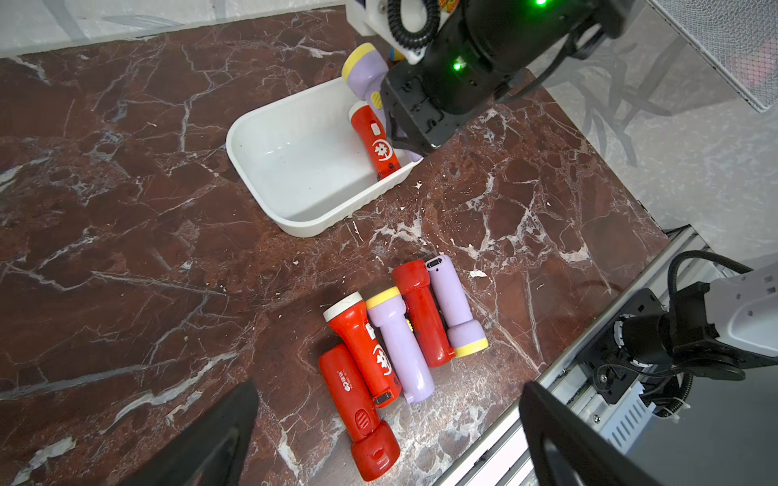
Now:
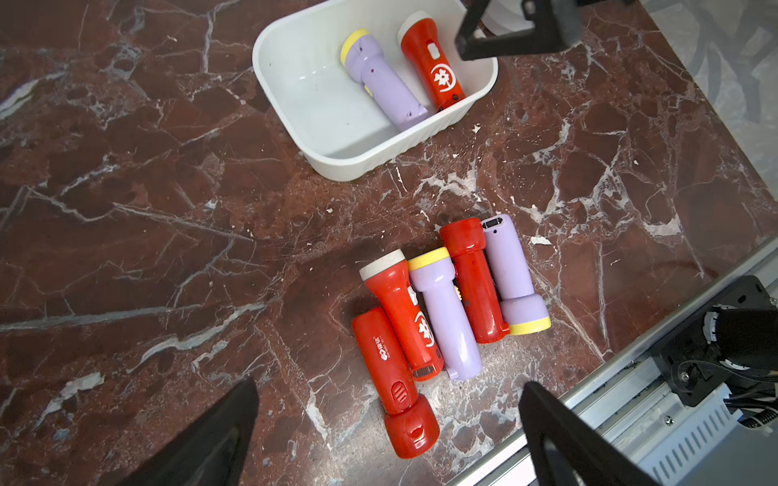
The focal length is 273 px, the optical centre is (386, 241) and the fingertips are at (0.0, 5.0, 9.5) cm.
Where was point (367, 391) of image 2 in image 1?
[335, 424]
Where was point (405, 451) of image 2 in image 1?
[370, 473]
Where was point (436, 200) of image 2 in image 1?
[388, 246]
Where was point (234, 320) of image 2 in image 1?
[208, 371]
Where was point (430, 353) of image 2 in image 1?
[388, 381]
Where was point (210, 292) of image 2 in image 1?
[185, 346]
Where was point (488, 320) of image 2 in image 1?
[436, 346]
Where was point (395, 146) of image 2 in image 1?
[349, 206]
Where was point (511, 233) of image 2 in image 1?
[450, 270]
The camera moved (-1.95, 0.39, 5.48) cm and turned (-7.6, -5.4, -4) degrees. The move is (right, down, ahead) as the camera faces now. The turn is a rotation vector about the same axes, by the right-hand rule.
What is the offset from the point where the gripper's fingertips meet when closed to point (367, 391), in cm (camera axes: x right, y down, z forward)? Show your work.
Same point in image 1: (335, 424)
Lens distortion: small, but non-square pixels can throw off triangulation
Depth ~ 27.5 cm
Right of the camera ~ -1.9 cm
Down from the camera ~ 14.1 cm
From the fingertips = (right, down, depth) - fingertips = (-1.9, 14.1, 27.5) - (0.0, 5.0, 9.5) = (-1.9, 9.1, 18.0) cm
Between the fingers? no
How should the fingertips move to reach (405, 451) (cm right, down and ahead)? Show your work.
Same point in image 1: (370, 473)
Lens distortion: small
Without the rotation = (370, 473) rotated by (7.6, 5.4, 4) degrees = (383, 415)
Parallax in y = 415 - 451 = -36 px
Pixels from centre = 415 - 241 = 174 px
Depth = (focal length * move down - pixels from centre * move ahead) / parallax = (273 * 0.39 - 174 * 5.48) / (-36) = (106.47 - 953.52) / (-36) = -847.05 / (-36) = 23.5 cm
Right of the camera ~ 1.7 cm
Down from the camera ~ 16.9 cm
From the fingertips = (right, down, depth) - fingertips = (1.7, 16.9, 23.5) - (0.0, 5.0, 9.5) = (1.7, 11.9, 14.0) cm
Between the fingers? no
